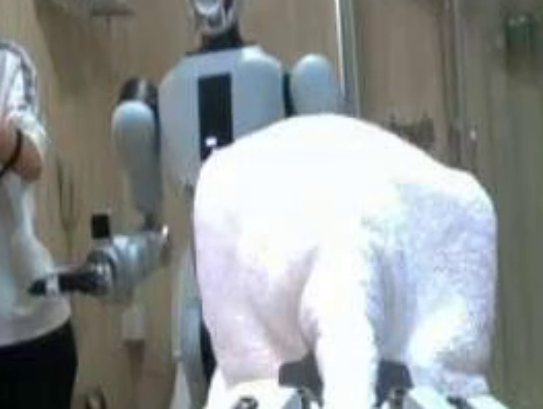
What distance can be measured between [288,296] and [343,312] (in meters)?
0.03

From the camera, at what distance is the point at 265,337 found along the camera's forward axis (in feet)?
0.68

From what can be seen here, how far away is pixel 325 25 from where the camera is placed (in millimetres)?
2722

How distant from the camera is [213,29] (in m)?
1.38

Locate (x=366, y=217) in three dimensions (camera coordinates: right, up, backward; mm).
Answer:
(28, -3, -193)

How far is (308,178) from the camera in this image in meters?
0.21

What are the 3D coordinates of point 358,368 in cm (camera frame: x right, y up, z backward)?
(2.2, -3.0, -16.6)

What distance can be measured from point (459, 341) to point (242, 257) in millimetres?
70

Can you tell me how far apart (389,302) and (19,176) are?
1.61 m

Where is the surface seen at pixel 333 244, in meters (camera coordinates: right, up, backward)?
(0.018, -0.008, -0.189)

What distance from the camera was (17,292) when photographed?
5.607 ft

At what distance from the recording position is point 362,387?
16.3cm

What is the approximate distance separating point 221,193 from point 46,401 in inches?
67.38

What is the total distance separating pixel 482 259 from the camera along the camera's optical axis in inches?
8.44

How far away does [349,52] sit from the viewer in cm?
258.2

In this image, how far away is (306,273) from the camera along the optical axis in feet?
0.63
